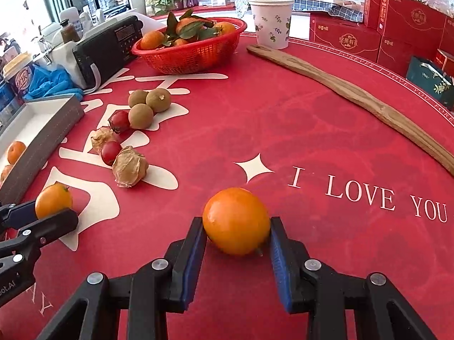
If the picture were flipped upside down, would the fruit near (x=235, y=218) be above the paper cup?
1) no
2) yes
2)
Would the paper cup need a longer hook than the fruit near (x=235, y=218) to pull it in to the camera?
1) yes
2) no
1)
